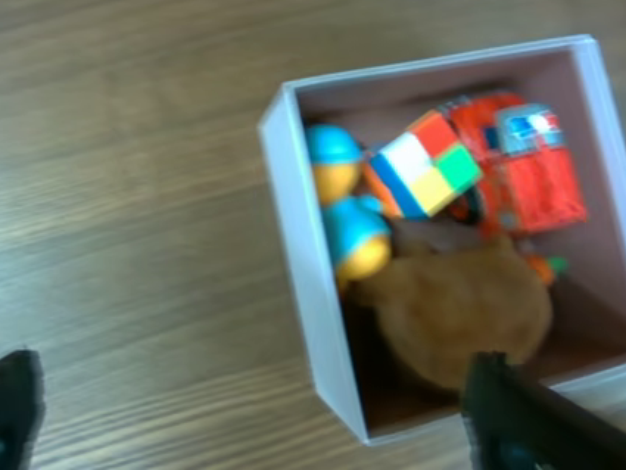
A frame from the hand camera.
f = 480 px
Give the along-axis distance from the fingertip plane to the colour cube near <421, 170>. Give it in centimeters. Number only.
21
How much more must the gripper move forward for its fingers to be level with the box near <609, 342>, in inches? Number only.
6
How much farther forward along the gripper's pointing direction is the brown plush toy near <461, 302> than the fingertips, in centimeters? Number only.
15
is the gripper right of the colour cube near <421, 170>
no
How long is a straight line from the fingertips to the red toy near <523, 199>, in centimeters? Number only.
26
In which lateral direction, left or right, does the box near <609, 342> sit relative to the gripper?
right
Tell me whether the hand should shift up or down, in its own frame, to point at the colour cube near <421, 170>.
down
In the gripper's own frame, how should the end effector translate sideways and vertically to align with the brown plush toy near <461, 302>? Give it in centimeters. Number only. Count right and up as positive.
12, -10
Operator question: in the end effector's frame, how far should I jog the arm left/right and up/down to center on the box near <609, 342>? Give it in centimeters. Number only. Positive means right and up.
23, -14
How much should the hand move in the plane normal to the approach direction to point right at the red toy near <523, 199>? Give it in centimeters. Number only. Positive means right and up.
16, -5
